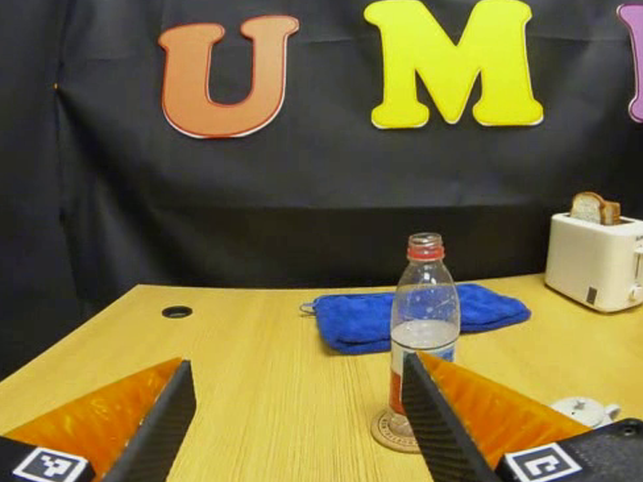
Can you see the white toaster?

yes

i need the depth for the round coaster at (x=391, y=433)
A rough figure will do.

36 cm

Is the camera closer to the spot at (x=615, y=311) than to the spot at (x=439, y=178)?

yes

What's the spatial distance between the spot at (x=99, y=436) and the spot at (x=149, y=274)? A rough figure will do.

82 cm

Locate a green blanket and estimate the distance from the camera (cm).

I'd need a view that shows the green blanket, and this one doesn't.

